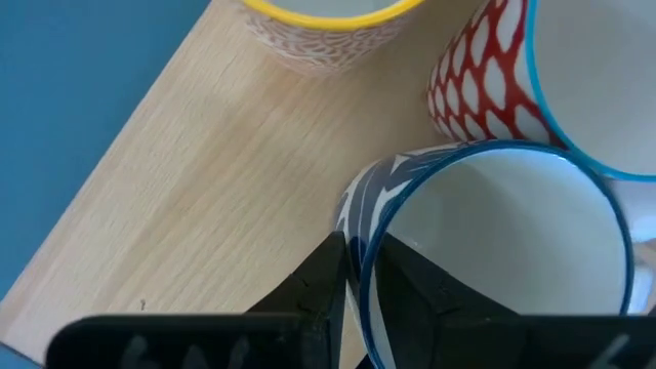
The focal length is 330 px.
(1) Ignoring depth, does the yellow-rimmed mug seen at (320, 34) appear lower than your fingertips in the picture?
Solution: No
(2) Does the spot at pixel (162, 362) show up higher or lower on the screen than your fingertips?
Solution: Lower
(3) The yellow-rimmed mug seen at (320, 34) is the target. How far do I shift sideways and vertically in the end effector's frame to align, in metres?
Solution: Left: 0.013 metres and up: 0.064 metres
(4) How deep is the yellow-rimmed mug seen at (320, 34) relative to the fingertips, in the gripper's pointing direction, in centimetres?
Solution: Approximately 0.8 centimetres
